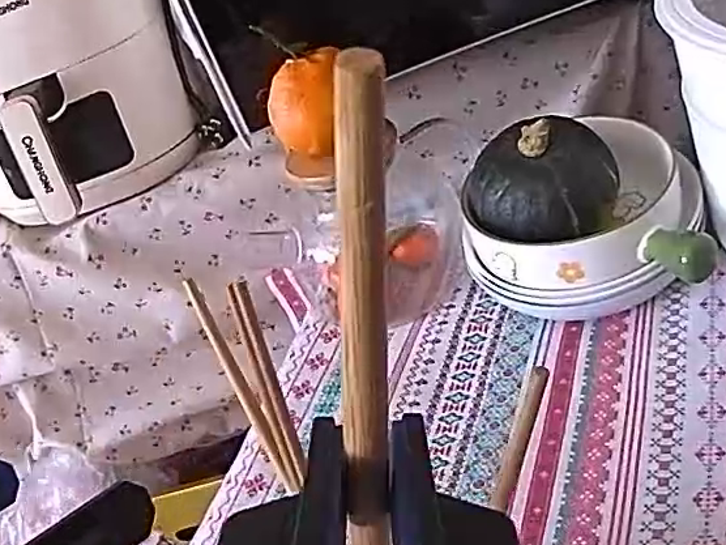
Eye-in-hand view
Question: Rotate the picture 90 degrees clockwise: which edge, bottom or top, is the dark squash located at column 546, row 182 now closer to?
Answer: bottom

Question: From which side should air be blown at the dark squash located at column 546, row 182 to move it away from the photo's middle, left or right?
Answer: left

